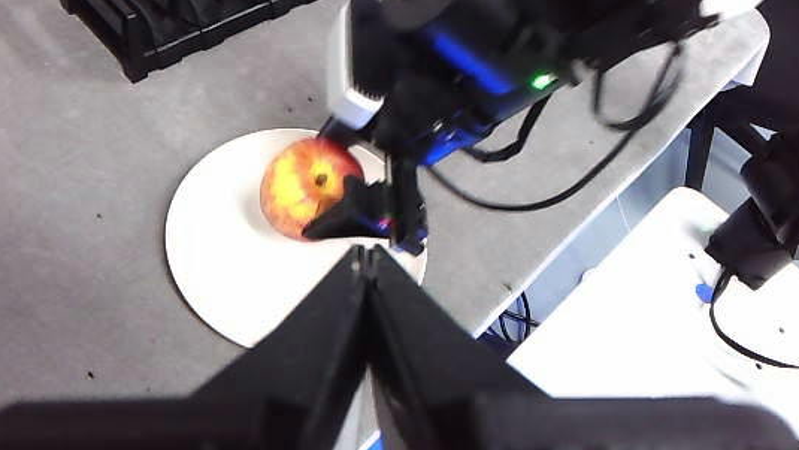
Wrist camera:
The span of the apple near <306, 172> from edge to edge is 7 cm.
